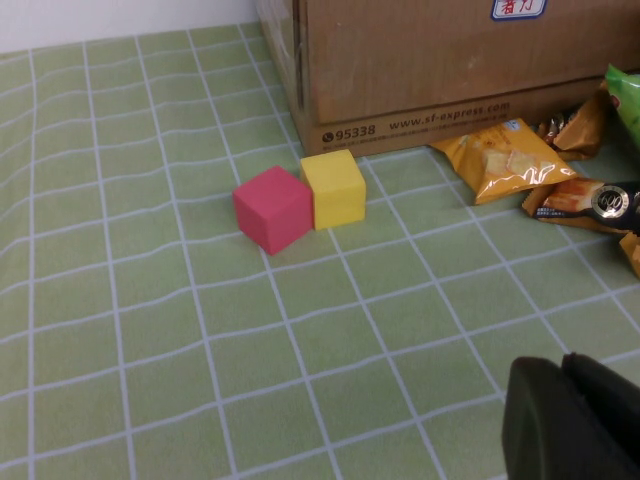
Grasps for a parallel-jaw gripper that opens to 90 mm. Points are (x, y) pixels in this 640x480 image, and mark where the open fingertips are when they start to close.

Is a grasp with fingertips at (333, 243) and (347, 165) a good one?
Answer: No

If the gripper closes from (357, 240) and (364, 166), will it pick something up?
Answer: No

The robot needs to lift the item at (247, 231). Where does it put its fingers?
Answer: [[217, 206], [324, 246]]

